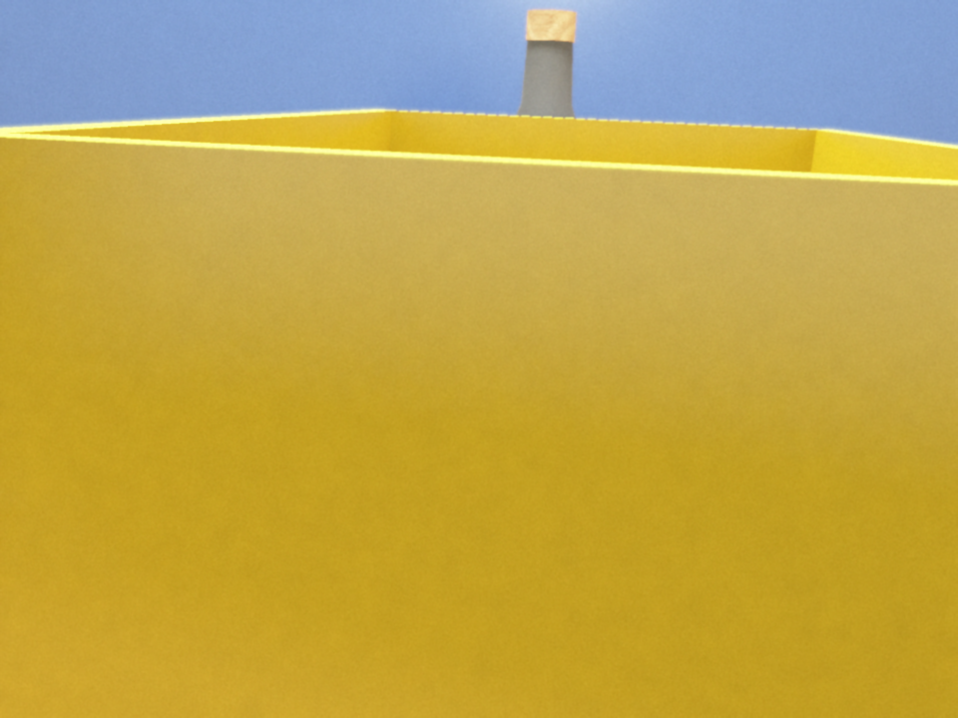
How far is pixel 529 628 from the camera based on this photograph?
181 mm

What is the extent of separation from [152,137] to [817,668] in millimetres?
203

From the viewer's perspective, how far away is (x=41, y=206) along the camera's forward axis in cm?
16.8

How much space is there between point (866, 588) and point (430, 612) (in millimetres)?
85

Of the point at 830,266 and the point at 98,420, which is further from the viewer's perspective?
the point at 98,420

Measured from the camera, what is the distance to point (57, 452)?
0.599ft

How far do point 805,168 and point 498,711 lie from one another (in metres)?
0.404

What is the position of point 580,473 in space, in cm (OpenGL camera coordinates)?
(1.9, -2.2, -17.1)

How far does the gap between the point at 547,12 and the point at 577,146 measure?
8.8 cm

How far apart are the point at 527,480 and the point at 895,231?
7.9cm

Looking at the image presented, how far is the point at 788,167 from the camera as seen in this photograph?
0.502 meters

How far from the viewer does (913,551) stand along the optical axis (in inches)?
6.58

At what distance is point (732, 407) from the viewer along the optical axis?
164mm

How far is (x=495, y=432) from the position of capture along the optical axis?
0.170 meters

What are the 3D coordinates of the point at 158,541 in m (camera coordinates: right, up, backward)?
(-0.067, -0.038, -0.186)

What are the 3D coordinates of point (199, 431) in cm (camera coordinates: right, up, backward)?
(-5.6, -1.4, -17.8)

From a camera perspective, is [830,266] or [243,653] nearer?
[830,266]

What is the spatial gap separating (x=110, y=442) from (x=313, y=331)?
50mm

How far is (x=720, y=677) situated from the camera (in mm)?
179

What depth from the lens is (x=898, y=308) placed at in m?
0.155
